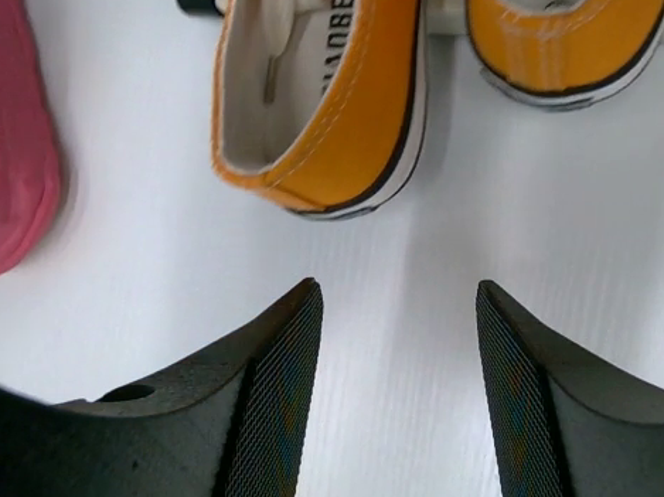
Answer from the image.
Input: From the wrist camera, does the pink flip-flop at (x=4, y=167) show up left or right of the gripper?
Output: Hmm, left.
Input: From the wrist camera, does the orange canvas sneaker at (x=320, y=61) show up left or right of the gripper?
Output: Hmm, left.
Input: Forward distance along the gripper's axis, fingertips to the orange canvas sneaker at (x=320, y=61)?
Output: It's 3.8in.
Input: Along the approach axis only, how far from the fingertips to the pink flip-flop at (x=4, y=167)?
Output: That'd be 4.4in.
